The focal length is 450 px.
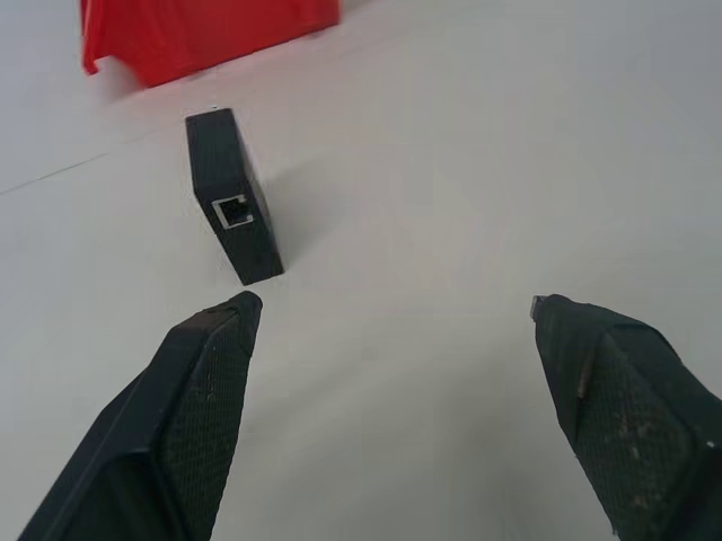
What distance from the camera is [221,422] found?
2.96 inches

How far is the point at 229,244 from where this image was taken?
172mm

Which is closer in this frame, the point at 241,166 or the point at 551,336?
the point at 551,336

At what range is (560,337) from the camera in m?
0.09

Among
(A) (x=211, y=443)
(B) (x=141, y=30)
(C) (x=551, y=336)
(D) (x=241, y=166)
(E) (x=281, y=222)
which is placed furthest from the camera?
(B) (x=141, y=30)

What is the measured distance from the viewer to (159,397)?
6.2 cm

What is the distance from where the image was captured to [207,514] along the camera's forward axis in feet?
0.23

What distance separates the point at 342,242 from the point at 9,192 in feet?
0.68

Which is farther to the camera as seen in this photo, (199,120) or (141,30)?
(141,30)

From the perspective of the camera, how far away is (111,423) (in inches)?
2.37

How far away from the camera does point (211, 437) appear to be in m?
0.07

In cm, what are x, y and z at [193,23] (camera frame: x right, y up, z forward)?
(-10.6, 15.8, 27.7)

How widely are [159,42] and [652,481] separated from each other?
326 mm

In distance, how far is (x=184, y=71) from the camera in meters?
0.30

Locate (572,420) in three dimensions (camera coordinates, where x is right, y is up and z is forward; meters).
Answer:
(0.038, -0.027, 0.080)

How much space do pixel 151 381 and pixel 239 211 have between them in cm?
10.9

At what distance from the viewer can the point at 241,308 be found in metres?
0.09

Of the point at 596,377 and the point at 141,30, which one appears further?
the point at 141,30

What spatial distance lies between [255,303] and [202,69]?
0.27 meters

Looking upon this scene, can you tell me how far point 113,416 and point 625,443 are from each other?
0.07 meters

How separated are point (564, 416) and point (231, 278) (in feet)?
0.48

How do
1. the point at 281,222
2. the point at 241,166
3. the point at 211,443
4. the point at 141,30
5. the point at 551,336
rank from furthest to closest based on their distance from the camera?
the point at 141,30 > the point at 281,222 > the point at 241,166 > the point at 551,336 > the point at 211,443

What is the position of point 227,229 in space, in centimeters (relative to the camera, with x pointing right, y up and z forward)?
(-5.0, 1.6, 16.6)
